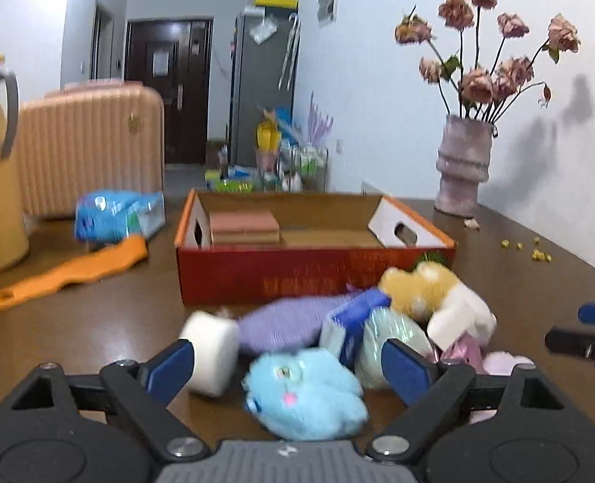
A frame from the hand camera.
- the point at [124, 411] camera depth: 69 millimetres
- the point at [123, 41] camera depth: 3755 millimetres
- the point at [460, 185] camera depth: 773 millimetres
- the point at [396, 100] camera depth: 1459 millimetres
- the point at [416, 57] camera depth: 1270 millimetres
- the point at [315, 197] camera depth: 586 millimetres
